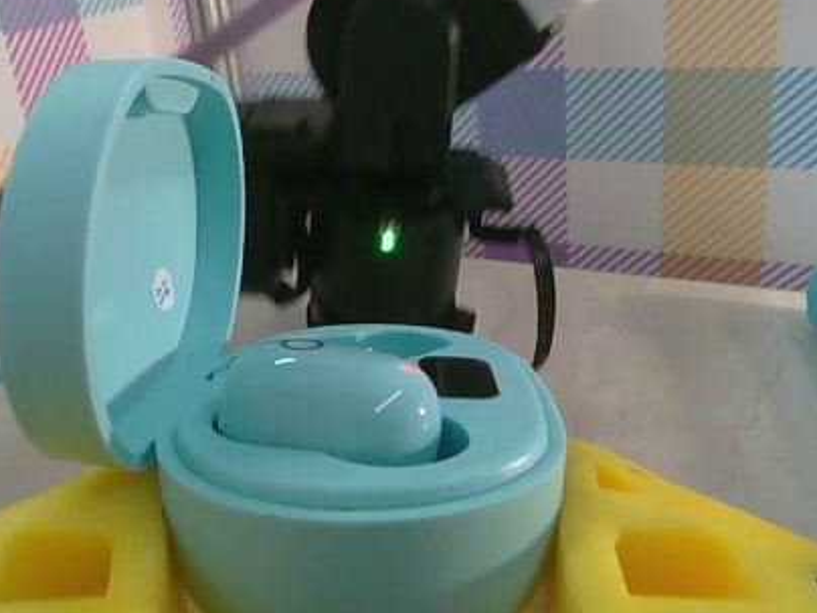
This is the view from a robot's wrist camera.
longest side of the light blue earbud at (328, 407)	20 millimetres
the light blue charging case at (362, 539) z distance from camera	58 millimetres
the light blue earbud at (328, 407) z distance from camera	67 millimetres
